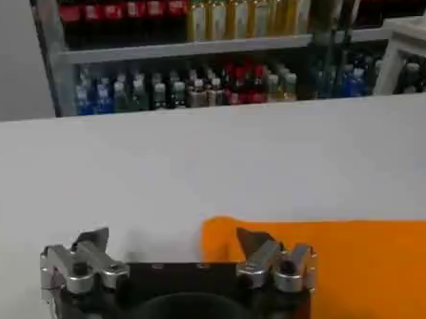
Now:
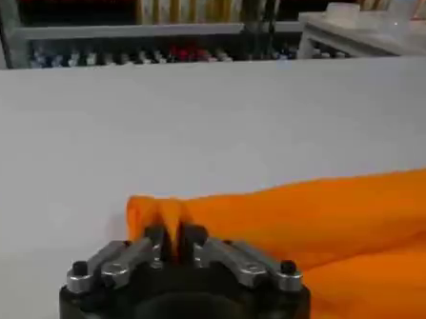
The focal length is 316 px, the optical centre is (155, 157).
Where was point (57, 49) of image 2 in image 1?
[103, 71]
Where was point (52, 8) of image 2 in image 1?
[99, 29]
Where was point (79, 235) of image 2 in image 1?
out of view
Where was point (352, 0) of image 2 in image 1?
out of view
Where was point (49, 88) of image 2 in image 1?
[86, 145]
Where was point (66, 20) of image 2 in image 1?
[112, 41]
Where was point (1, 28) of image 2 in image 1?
[46, 54]
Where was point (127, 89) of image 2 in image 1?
[185, 146]
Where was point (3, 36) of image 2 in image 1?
[48, 62]
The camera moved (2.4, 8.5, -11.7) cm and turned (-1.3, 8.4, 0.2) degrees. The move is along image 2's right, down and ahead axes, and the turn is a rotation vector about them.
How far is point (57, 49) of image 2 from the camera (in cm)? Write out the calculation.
Same point in image 1: (103, 71)
Lens distortion: small
With the camera's turn undone = (103, 71) rotated by (1.3, -8.4, -0.2) degrees = (53, 60)
Shift in y = 60 - 49 = 11 px
Pixels from centre = 60 - 157 = -97 px
Depth = (focal length * move down - pixels from centre * move ahead) / shift = (316 * 8.5 - (-97) * (-11.7)) / 11 = (2686 - 1134.9) / 11 = 1551.1 / 11 = 141.0 cm
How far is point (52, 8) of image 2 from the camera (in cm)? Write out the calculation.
Same point in image 1: (99, 29)
Lens distortion: small
With the camera's turn undone = (99, 29) rotated by (1.3, -8.4, -0.2) degrees = (48, 16)
Shift in y = 16 - 8 = 8 px, too small to triangulate
Estimated depth: about 117.4 cm
